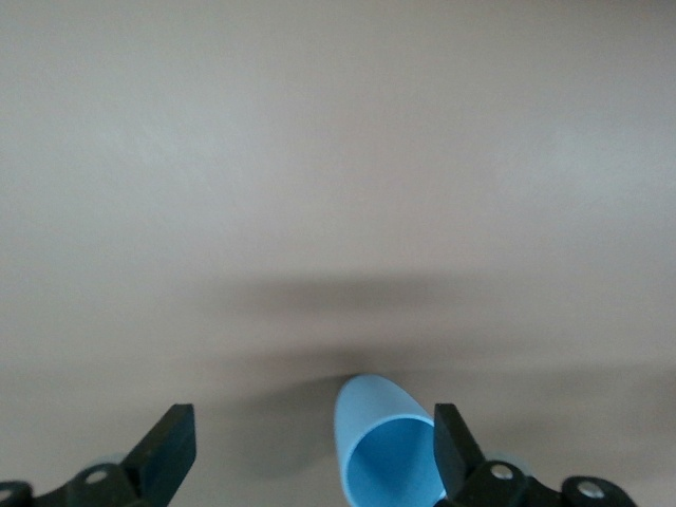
[request] is the gripper right of the blue cup
[reply] no
[request] Along the direction of approach, how far does the blue cup lie ahead of the tips (cm)? Digits only.
[reply] 12.2
[request] How much up or down, in end-effector terms, separates the jaws' aim from the blue cup (cm)? Digits only. Positive means down.
[reply] 11.1
